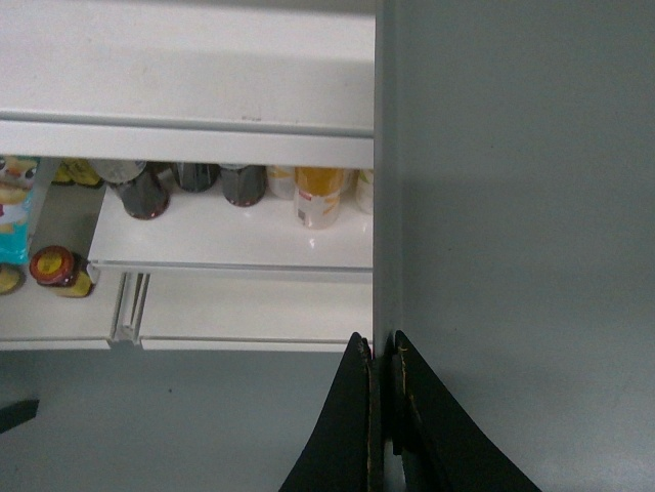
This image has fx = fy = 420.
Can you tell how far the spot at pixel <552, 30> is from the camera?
Around 5.4 inches
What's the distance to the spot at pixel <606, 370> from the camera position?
Around 4.2 inches
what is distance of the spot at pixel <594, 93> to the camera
Around 5.2 inches
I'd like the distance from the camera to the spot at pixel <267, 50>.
Around 13.9 inches
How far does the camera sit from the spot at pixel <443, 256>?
Around 4.5 inches
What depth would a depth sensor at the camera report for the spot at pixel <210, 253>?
Around 23.2 inches
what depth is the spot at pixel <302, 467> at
Around 2.5 inches
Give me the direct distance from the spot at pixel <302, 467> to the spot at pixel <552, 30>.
Around 6.0 inches
